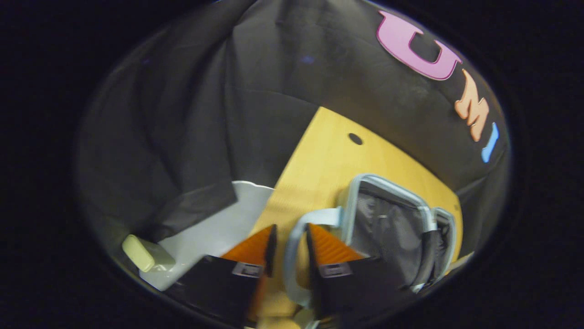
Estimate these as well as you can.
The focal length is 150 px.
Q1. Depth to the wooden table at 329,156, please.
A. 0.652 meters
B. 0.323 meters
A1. B

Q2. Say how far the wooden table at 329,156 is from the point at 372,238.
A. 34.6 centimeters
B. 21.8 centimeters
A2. B

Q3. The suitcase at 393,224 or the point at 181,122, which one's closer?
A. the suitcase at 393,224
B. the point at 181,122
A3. A

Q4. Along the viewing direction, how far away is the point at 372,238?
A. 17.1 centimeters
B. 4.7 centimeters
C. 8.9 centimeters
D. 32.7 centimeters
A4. A

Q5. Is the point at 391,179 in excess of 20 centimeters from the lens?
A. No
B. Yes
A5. B

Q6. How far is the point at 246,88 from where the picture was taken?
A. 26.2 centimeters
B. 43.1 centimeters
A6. B

